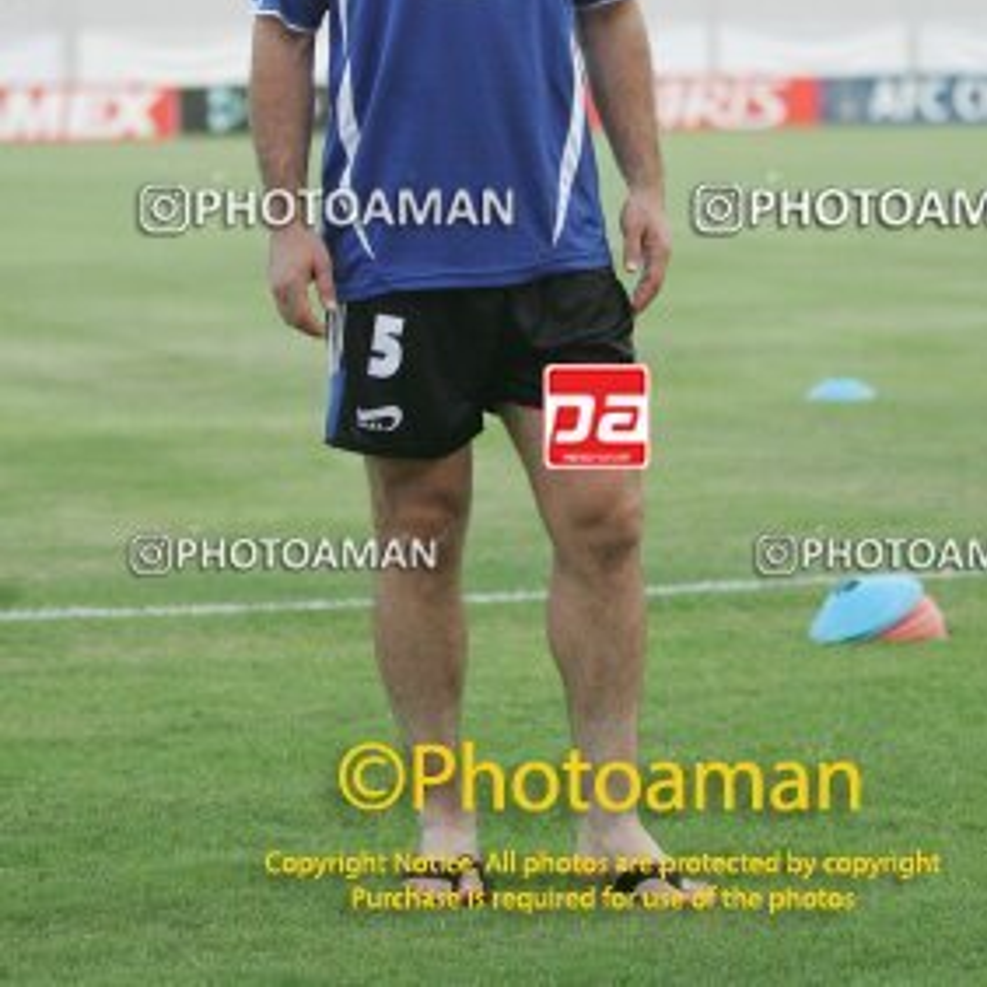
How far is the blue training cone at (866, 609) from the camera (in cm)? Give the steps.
Opposite edges: (811, 622), (924, 593)
True span ≈ 29.2 cm
Span in the image = √((924 − 811)² + (622 − 593)²) = 117 px
Focal length ≈ 3720 px
Depth = focal length × true span / span in the image = 3720 × 29.2 / 117 = 928.4 cm
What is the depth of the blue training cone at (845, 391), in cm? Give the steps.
Opposite edges: (807, 391), (876, 391)
True span ≈ 28.9 cm
Span in the image = 876 − 807 = 69 px
Depth = focal length × true span / span in the image = 3720 × 28.9 / 69 = 1558.1 cm
